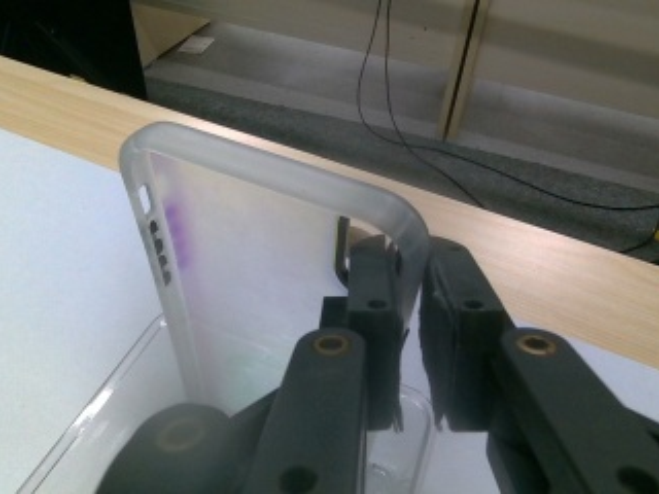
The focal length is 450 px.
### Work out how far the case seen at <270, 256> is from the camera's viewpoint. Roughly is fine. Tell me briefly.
Looks like 4 inches.

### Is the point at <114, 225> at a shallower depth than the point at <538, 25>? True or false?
True

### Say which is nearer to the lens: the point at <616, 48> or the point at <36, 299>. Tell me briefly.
Closer: the point at <36, 299>

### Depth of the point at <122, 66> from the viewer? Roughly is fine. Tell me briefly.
Estimated at 51 inches.

